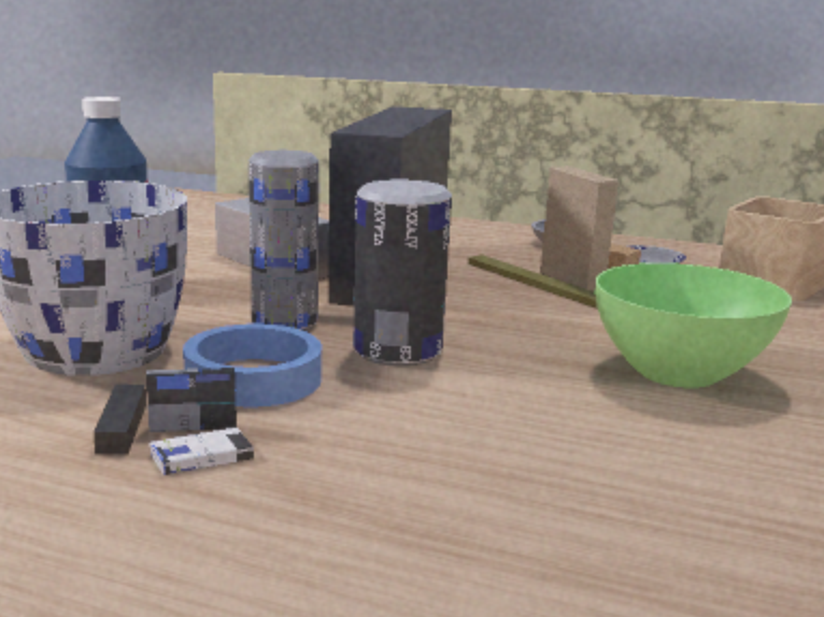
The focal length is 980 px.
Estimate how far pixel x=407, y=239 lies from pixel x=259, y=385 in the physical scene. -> 14.3 cm
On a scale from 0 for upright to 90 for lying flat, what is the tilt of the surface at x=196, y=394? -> 0°
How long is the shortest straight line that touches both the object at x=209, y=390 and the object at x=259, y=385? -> 2.5 cm
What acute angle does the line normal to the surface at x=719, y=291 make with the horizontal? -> 16°
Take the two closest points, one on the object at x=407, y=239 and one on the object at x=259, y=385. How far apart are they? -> 3.7 cm
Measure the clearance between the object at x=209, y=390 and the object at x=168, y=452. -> 1.4 cm
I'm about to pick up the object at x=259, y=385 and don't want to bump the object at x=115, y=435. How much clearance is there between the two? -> 3.3 cm
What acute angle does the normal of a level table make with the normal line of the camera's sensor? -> 72°
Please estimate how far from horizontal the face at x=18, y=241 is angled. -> 89°
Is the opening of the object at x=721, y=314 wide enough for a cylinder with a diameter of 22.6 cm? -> nope
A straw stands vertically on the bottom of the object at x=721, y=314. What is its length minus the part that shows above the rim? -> 6.1 cm
